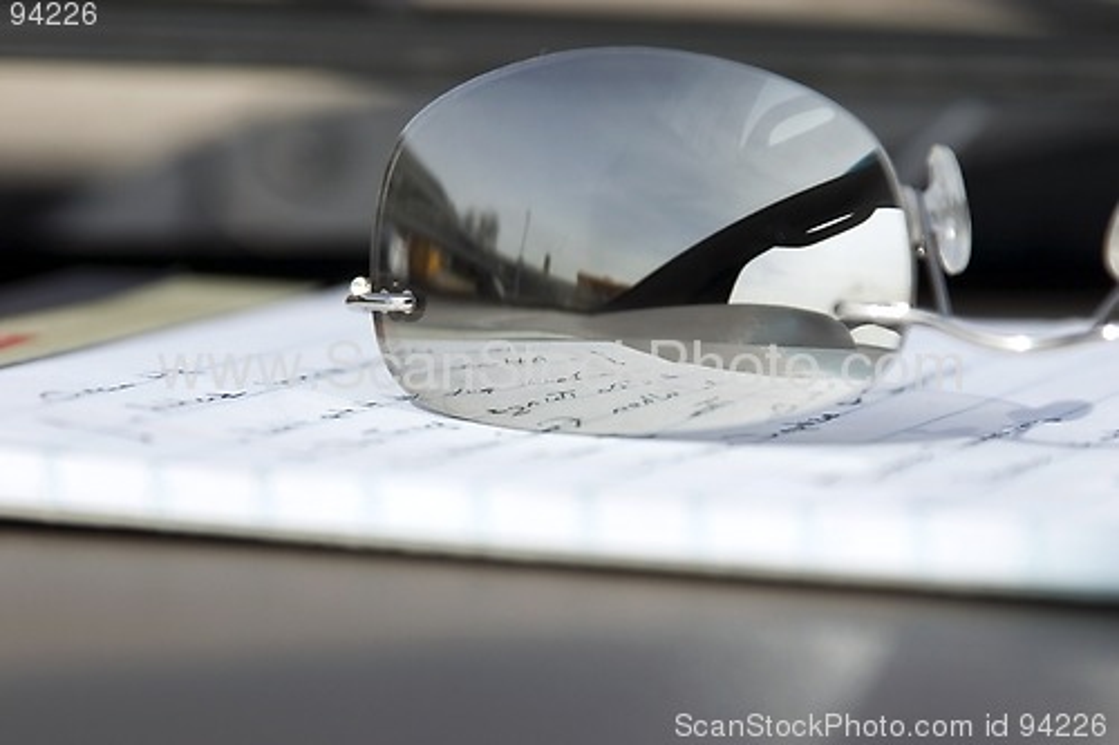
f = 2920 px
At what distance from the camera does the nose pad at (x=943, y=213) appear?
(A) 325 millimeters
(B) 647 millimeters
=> (A) 325 millimeters
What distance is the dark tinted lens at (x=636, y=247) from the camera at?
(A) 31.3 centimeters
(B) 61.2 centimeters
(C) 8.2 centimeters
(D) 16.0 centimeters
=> (A) 31.3 centimeters
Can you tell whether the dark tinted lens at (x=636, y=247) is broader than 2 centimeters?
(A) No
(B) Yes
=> (B) Yes
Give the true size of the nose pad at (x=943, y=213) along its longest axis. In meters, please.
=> 0.014 meters
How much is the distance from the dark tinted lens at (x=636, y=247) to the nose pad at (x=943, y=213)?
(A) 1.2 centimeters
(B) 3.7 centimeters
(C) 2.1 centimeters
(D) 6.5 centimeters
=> (B) 3.7 centimeters
